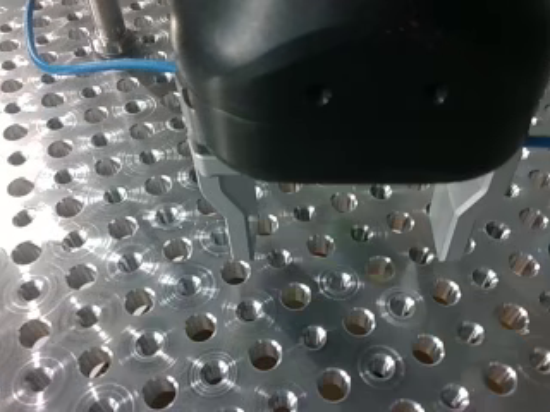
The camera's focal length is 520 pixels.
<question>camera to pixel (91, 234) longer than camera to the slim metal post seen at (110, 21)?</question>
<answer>no</answer>
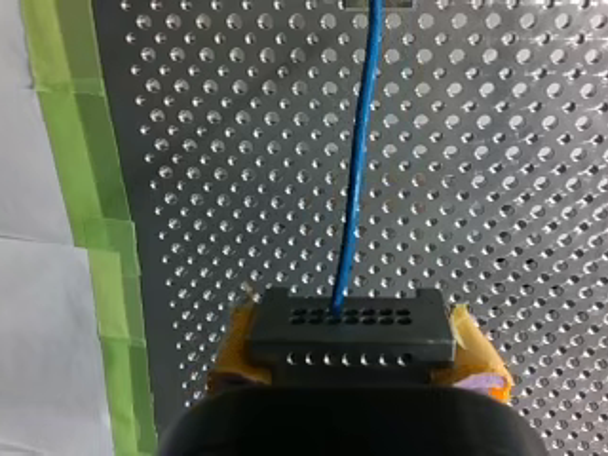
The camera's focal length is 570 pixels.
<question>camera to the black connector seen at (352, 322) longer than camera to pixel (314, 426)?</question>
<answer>yes</answer>
